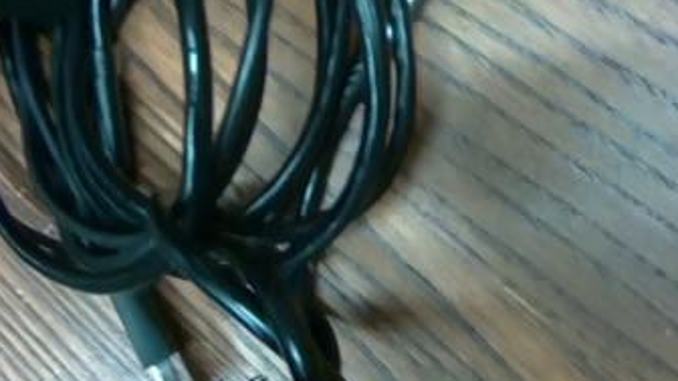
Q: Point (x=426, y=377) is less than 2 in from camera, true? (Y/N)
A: N
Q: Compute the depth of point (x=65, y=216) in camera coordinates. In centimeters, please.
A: Looks like 15.8 cm.
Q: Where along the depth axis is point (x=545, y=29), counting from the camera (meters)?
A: The camera is 0.145 m from point (x=545, y=29).
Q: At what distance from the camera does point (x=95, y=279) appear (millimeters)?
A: Point (x=95, y=279) sits about 154 mm away.
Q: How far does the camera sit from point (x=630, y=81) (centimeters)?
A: The camera is 14.2 cm from point (x=630, y=81).
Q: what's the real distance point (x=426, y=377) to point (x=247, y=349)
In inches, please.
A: About 1.8 in apart.
